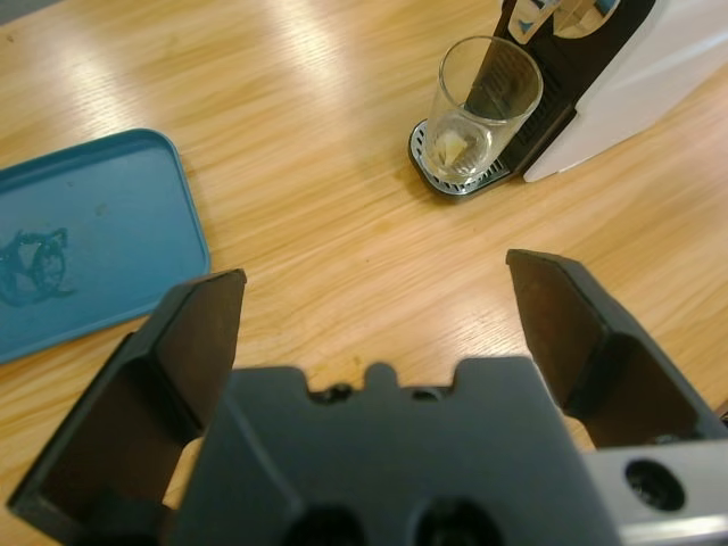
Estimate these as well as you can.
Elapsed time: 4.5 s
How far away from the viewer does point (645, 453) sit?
0.048 m, roughly.
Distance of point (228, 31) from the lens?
That's 0.349 m.
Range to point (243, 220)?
Roughly 0.307 m from the viewpoint.
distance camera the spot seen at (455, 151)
Close to 0.262 m.
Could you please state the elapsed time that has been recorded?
The recorded elapsed time is 4.5 s.
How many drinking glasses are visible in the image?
There is one drinking glass visible in the image.
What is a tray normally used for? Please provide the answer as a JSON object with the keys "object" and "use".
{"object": "tray", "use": "carrying or holding items such as food and drinks"}
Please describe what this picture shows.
The picture shows a dark two-jawed gripper above a light wooden surface, with a blue tray on the left and a clear glass standing on the slotted base of a black and white appliance at the upper right.
